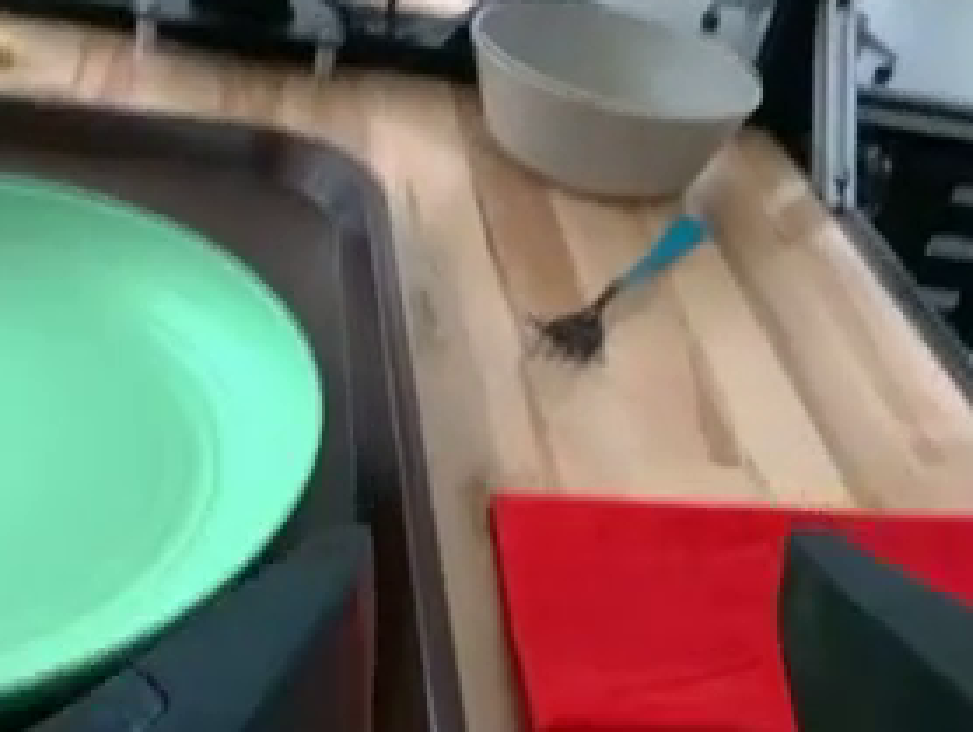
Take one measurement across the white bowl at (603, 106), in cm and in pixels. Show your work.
Physical size ~ 14.9 cm
Opposite edges: (477, 63), (724, 140)
Size in pixels = sqrt((724 - 477)**2 + (140 - 63)**2) = 259 px
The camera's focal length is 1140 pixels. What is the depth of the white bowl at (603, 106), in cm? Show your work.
Depth = focal length * physical size / size in pixels = 1140 * 14.9 / 259 = 65.6 cm
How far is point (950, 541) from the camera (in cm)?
44.3
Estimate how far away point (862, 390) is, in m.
0.55
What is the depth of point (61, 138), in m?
0.58
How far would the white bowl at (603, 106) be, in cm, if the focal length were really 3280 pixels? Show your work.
Depth = focal length * physical size / size in pixels = 3280 * 14.9 / 259 = 188.7 cm
